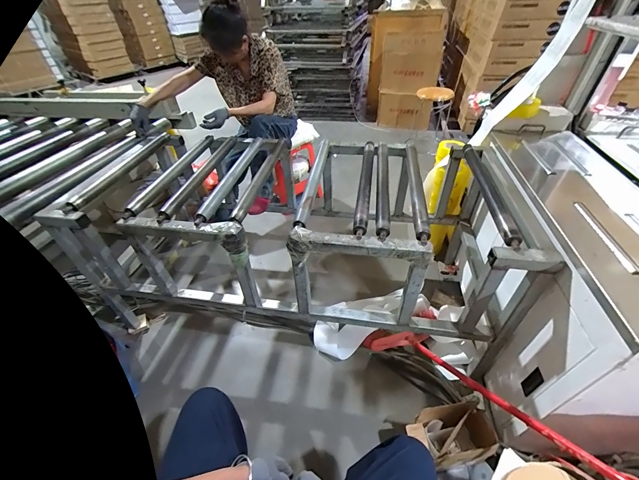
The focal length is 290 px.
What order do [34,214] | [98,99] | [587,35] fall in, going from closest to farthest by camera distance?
[34,214] → [587,35] → [98,99]

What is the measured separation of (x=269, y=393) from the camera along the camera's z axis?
1.147m

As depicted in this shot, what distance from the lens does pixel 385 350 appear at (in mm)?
1164

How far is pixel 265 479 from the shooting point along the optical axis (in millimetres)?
538

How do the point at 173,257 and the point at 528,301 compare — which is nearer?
the point at 528,301

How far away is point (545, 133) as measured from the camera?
113.6 cm

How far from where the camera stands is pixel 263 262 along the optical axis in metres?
1.744

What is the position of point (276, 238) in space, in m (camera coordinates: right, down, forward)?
(-0.274, -0.008, 1.854)

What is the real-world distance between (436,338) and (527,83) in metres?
1.038

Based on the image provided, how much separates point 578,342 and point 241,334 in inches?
46.21

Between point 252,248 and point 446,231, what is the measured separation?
42.33 inches

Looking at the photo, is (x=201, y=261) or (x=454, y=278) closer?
(x=454, y=278)

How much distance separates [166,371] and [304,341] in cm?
61.7

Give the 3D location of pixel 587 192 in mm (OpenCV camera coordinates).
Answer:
(814, -142, 880)

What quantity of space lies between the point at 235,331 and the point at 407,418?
2.594 feet

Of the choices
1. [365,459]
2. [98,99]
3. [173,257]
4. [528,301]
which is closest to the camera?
[365,459]

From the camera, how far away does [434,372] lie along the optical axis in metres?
1.136

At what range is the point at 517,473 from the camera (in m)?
0.622

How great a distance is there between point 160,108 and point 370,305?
140.2cm

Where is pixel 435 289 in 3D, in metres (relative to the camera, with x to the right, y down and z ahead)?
(0.571, 0.242, 1.434)

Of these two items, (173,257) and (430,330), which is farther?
(173,257)

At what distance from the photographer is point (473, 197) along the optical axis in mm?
1299

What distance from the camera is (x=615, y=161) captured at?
1000mm
